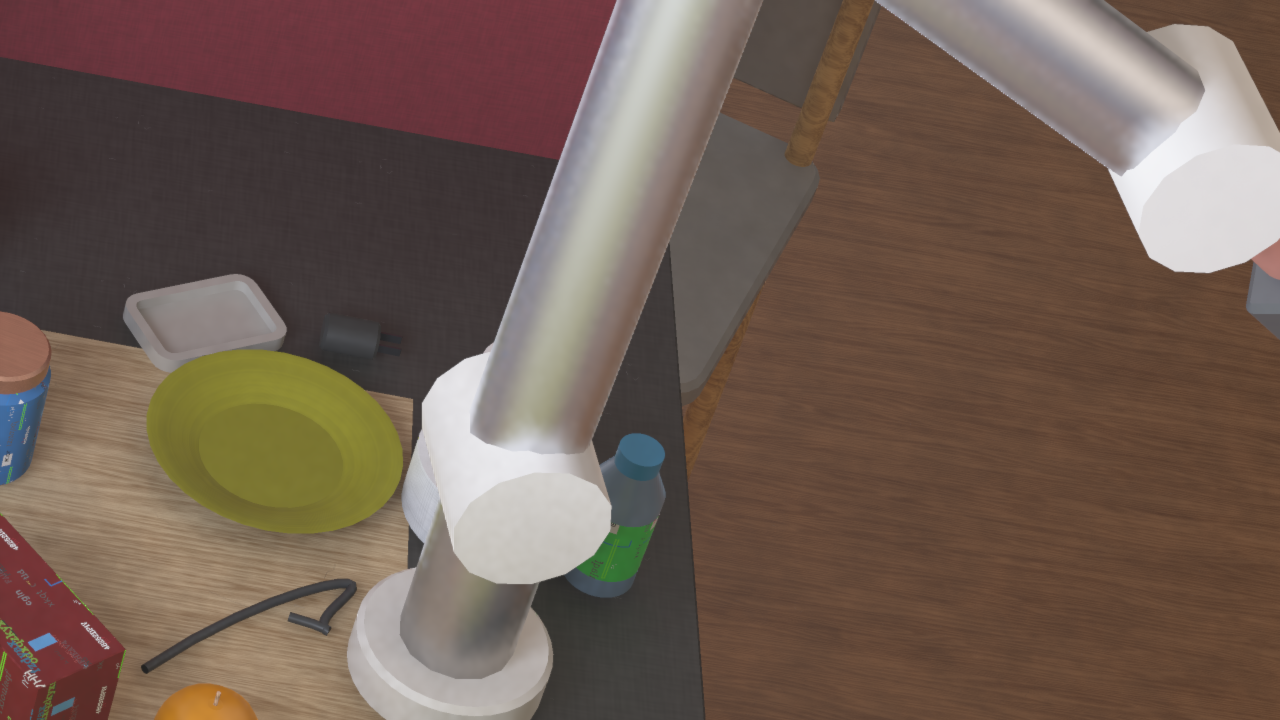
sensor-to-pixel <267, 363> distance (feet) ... 8.4
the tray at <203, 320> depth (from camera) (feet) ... 8.5
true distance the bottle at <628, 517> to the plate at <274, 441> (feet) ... 0.8
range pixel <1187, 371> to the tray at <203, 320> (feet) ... 6.7
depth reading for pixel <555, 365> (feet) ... 7.2
